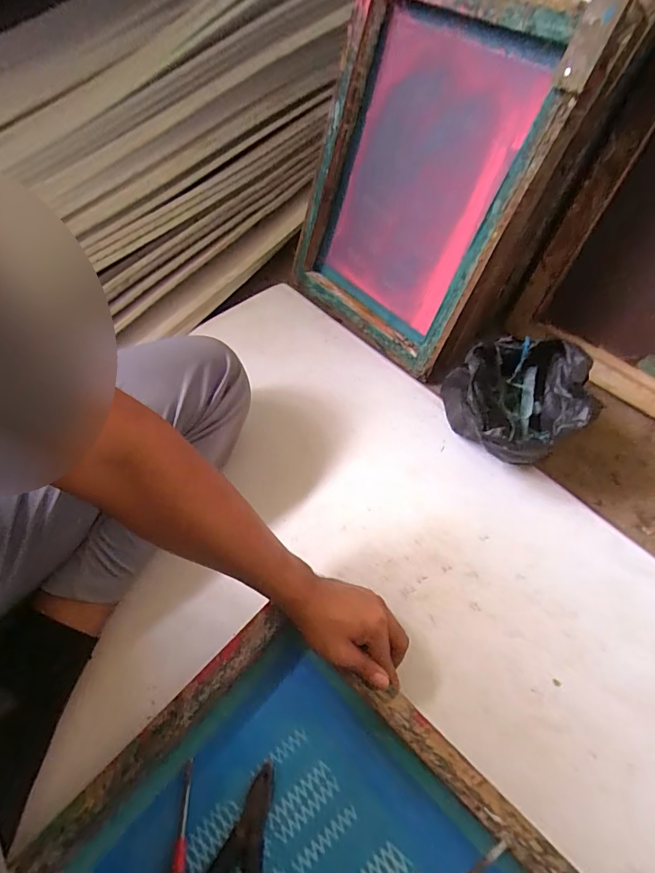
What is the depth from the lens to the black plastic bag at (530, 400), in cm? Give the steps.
Opposite edges: (441, 400), (599, 401)
Real size across the view: about 21.4 cm
Size in the image = sqrt((599 - 441)^2 + (401 - 400)^2) = 158 px
Focal length: about 440 px
Distance = focal length * real size / size in the image = 440 * 21.4 / 158 = 59.6 cm
